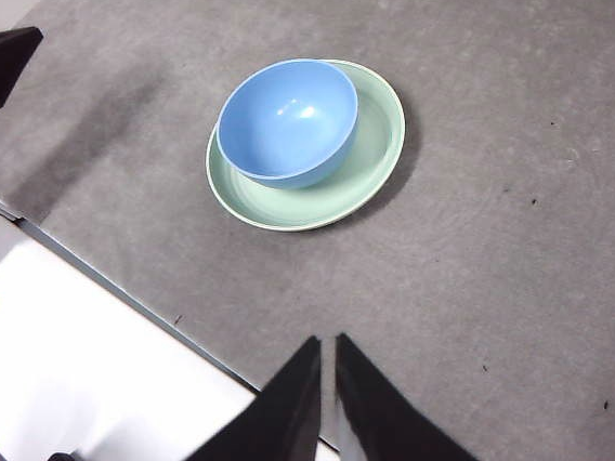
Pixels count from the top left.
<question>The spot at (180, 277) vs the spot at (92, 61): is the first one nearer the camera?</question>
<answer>yes</answer>
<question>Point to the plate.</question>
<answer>(375, 148)</answer>
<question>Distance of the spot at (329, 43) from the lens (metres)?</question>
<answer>0.555 meters</answer>
